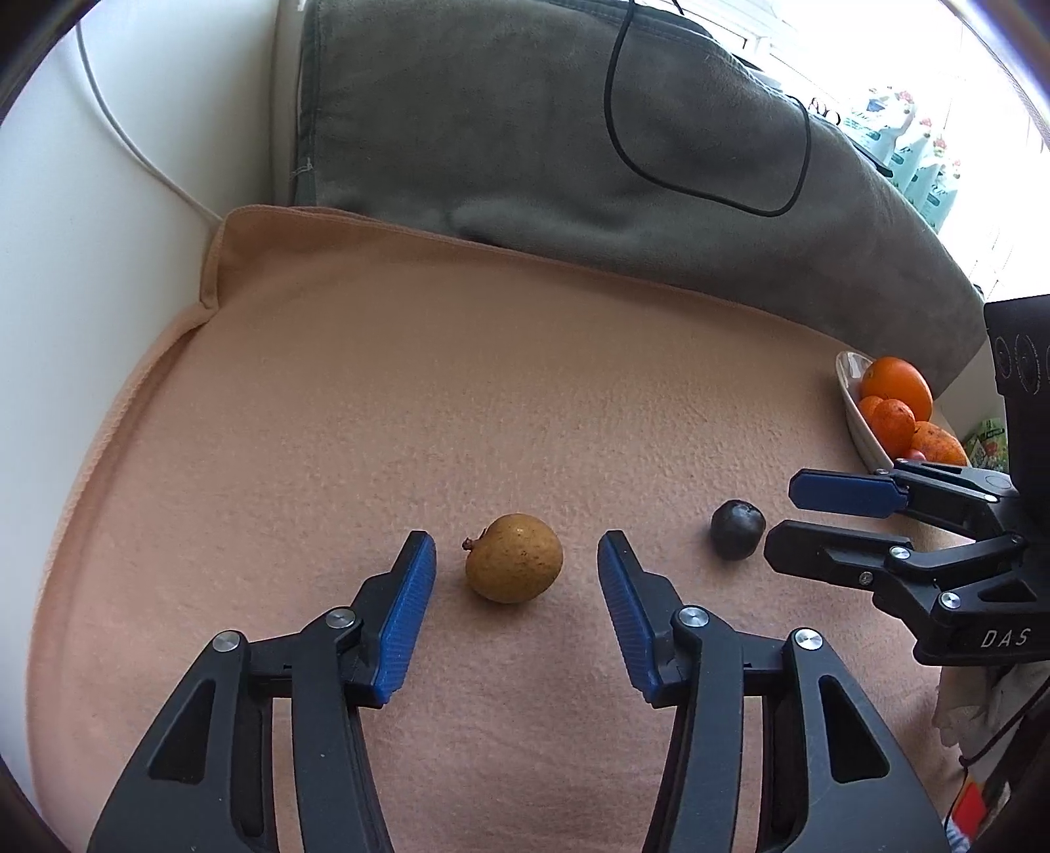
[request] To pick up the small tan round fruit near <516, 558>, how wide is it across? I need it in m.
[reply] approx. 0.029 meters
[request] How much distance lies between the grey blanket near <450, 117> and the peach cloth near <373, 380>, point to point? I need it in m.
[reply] approx. 0.172 meters
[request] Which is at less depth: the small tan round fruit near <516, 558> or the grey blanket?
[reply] the small tan round fruit
